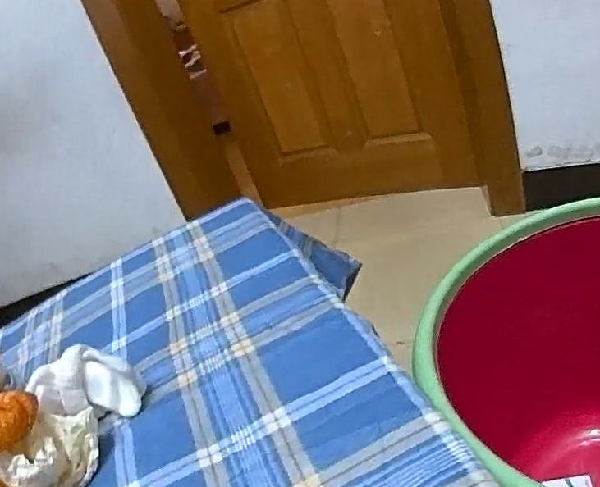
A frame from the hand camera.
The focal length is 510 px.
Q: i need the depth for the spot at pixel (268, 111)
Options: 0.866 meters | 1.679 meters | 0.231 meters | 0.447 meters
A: 1.679 meters
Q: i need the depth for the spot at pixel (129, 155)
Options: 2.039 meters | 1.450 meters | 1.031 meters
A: 1.450 meters
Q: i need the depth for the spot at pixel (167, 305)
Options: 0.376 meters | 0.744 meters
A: 0.376 meters
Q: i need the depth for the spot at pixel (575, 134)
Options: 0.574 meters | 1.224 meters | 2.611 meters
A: 1.224 meters
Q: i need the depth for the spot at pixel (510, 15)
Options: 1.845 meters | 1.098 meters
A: 1.098 meters
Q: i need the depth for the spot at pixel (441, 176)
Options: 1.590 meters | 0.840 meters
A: 1.590 meters
